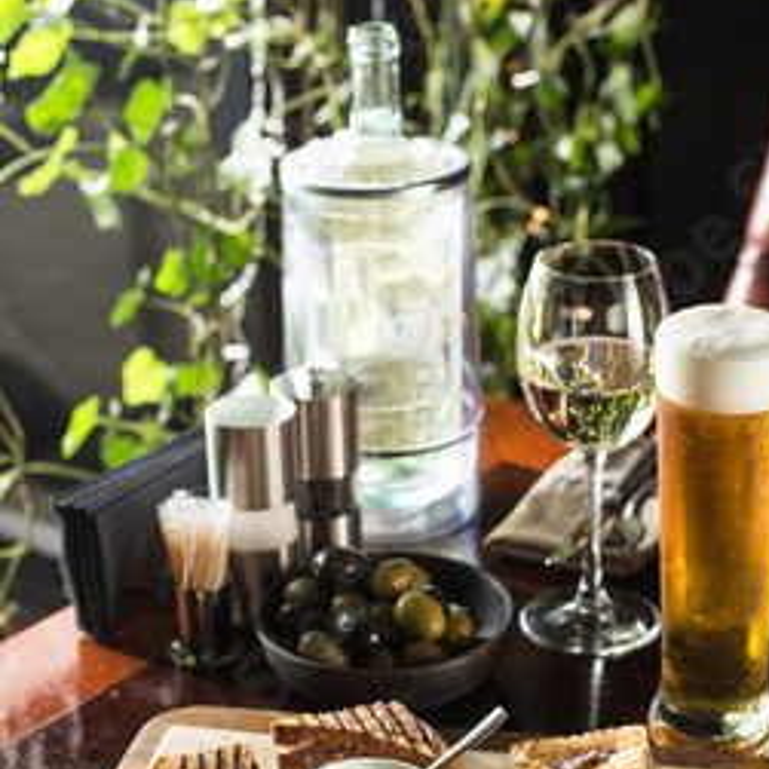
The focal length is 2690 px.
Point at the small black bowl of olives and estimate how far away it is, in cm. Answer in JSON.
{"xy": [384, 626], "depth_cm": 142.5}
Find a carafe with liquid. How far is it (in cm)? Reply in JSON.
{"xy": [387, 298], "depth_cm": 159.5}
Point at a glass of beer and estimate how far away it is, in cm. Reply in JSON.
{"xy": [721, 519], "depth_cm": 133.7}
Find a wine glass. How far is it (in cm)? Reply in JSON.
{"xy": [592, 412], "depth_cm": 143.1}
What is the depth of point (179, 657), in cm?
146.5
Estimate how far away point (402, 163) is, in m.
1.59
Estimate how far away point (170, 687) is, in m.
1.44
